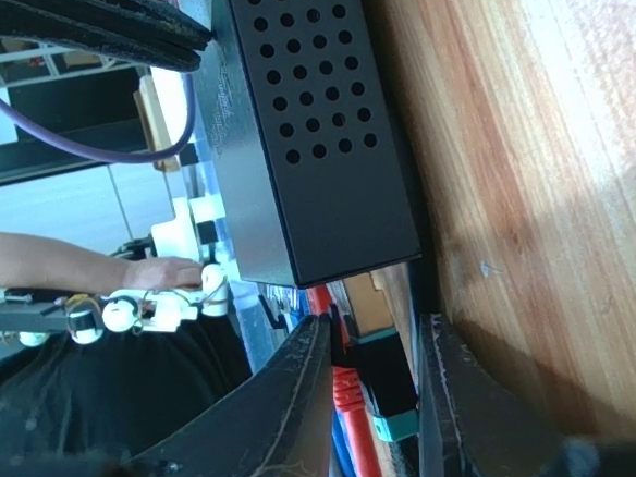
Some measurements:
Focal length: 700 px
* **the black teal-tipped plug located at (393, 411) depth value:** 0.14 m
* **true distance the spot at pixel (120, 412) to the red plug located at (345, 389):** 0.89 m
* **farther from viewpoint the spot at pixel (108, 84) vs the spot at pixel (306, 432):** The spot at pixel (108, 84)
* **closest to lens, the spot at pixel (77, 416) or the red plug located at (345, 389):** The red plug located at (345, 389)
* **3D dist the spot at pixel (108, 84) to the black teal-tipped plug located at (393, 411):** 5.48 m
* **lens-to-spot at pixel (83, 206) distance:** 4.58 m
* **farther from viewpoint the spot at pixel (120, 412) vs the spot at pixel (113, 181):** The spot at pixel (113, 181)
* **the spot at pixel (88, 264) camera distance:** 1.04 m
